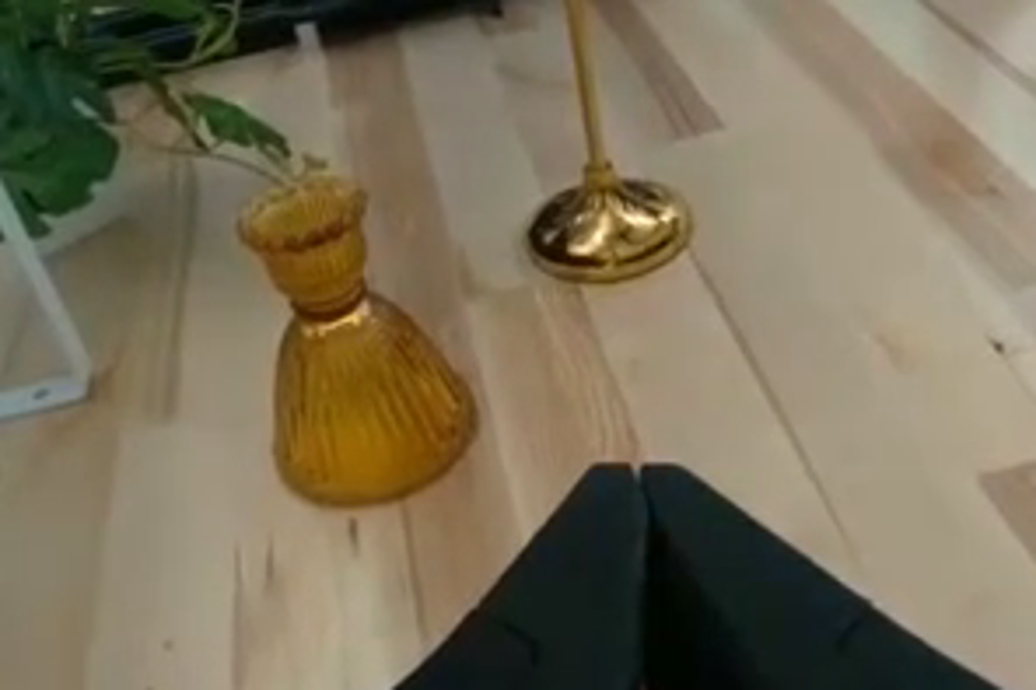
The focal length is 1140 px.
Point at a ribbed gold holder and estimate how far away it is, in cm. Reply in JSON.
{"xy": [372, 397], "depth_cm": 36.6}
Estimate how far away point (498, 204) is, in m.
0.506
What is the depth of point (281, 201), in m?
0.346
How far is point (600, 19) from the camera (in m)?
0.644
